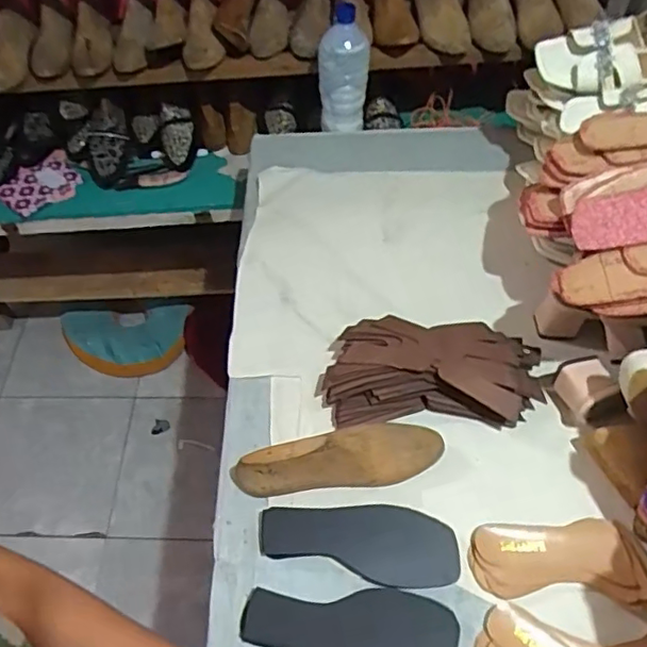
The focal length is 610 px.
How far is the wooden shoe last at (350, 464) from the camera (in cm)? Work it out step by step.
Edges: (230, 471), (444, 450)
True size ≈ 24.8 cm
Size in the image = sqrt((444 - 230)^2 + (471 - 450)^2) = 215 px
Depth = focal length * true size / size in the image = 610 * 24.8 / 215 = 70.4 cm
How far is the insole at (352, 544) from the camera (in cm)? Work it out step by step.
Edges: (259, 530), (459, 555)
True size ≈ 22.1 cm
Size in the image = sqrt((459 - 259)^2 + (555 - 530)^2) = 202 px
Depth = focal length * true size / size in the image = 610 * 22.1 / 202 = 66.7 cm
